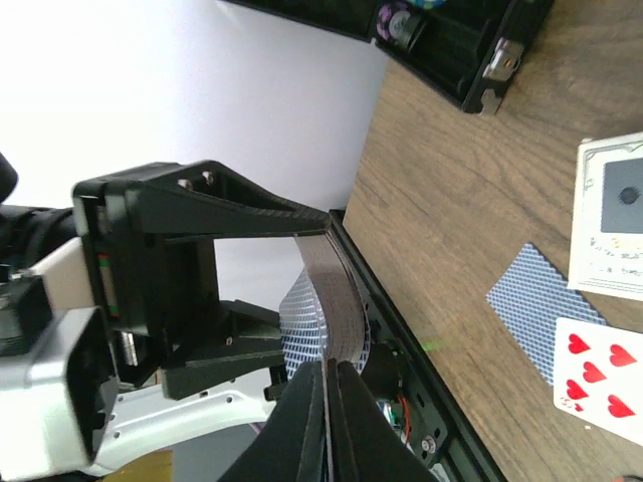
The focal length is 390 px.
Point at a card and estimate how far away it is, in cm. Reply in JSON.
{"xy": [597, 358], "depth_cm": 24.0}
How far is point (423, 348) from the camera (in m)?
0.411
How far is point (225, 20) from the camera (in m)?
0.477
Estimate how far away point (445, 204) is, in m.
0.384
